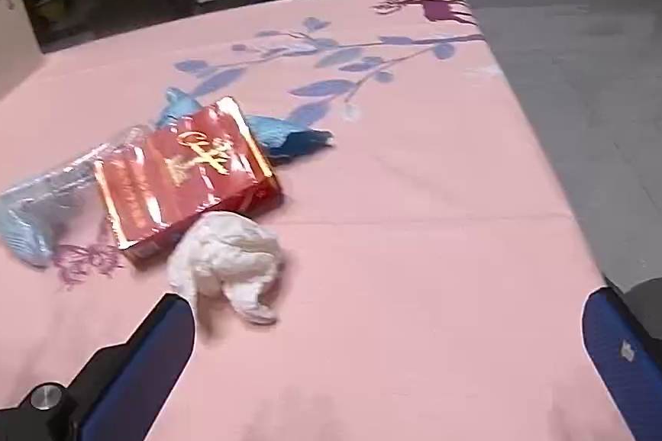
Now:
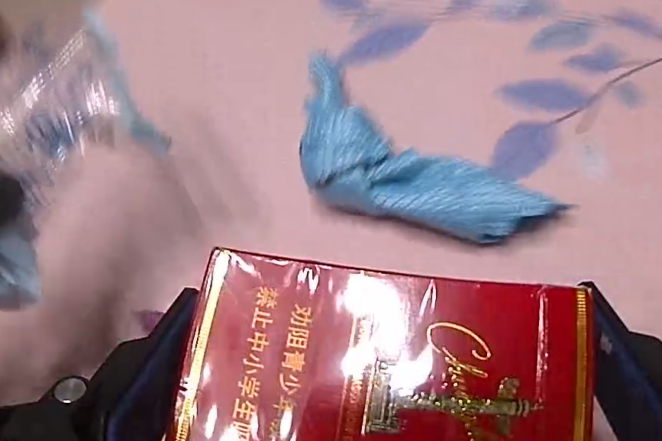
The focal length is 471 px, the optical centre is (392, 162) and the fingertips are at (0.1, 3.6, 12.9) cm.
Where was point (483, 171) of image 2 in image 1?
[270, 119]
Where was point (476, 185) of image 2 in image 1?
[265, 125]
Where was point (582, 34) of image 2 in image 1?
[356, 52]
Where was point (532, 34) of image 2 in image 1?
[320, 59]
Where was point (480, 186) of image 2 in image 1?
[268, 125]
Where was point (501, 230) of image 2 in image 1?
[279, 142]
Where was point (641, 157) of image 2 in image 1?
[389, 105]
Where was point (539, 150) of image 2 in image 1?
[315, 114]
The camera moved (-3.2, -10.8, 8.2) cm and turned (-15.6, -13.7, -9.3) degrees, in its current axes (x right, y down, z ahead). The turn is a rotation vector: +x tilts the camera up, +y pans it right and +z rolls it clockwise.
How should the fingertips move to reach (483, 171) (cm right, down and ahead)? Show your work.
Match in image 1: (270, 119)
Lens distortion: small
Without the rotation = (270, 119) rotated by (15.6, 13.7, 9.3) degrees = (401, -25)
Disparity in y = -25 - 171 = -196 px
Pixels from centre = -25 - 162 = -187 px
Depth = (focal length × move down - pixels from centre × move ahead) / disparity = (471 × (-10.8) - (-187) × 8.2) / (-196) = (-5086.8 - (-1533.4)) / (-196) = -3553.4 / (-196) = 18.1 cm
Right of the camera = (x - centre x) × depth / focal length = (483 - 392) × 18.1 / 471 = 3.5 cm
Down from the camera = (y - centre y) × depth / focal length = (171 - 162) × 18.1 / 471 = 0.3 cm
Offset = (right, down, depth) - fingertips = (3.5, 0.3, 18.1) - (0.1, 3.6, 12.9) = (3.4, -3.3, 5.2) cm
Between the fingers? no
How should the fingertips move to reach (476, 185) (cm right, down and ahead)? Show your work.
Match in image 1: (265, 125)
Lens distortion: small
Without the rotation = (265, 125) rotated by (15.6, 13.7, 9.3) degrees = (395, -19)
Disparity in y = -19 - 185 = -204 px
Pixels from centre = -19 - 162 = -181 px
Depth = (focal length × move down - pixels from centre × move ahead) / disparity = (471 × (-10.8) - (-181) × 8.2) / (-204) = (-5086.8 - (-1484.2)) / (-204) = -3602.6 / (-204) = 17.7 cm
Right of the camera = (x - centre x) × depth / focal length = (476 - 392) × 17.7 / 471 = 3.2 cm
Down from the camera = (y - centre y) × depth / focal length = (185 - 162) × 17.7 / 471 = 0.9 cm
Offset = (right, down, depth) - fingertips = (3.2, 0.9, 17.7) - (0.1, 3.6, 12.9) = (3.1, -2.7, 4.8) cm
Between the fingers? no
